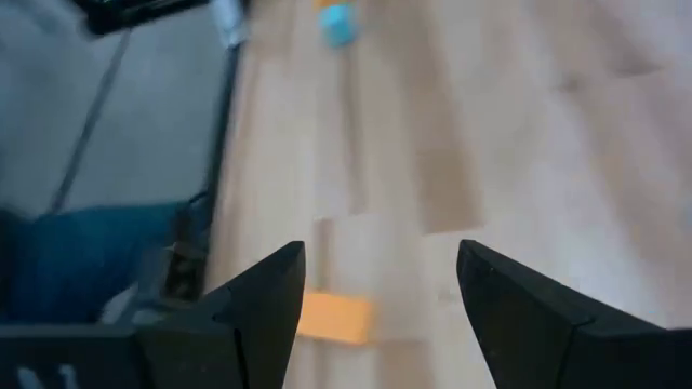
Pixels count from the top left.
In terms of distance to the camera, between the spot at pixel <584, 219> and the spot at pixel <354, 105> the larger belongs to the spot at pixel <354, 105>.
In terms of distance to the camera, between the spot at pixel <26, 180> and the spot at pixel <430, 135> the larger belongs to the spot at pixel <26, 180>.
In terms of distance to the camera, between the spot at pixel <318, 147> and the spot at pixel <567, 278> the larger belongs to the spot at pixel <318, 147>.
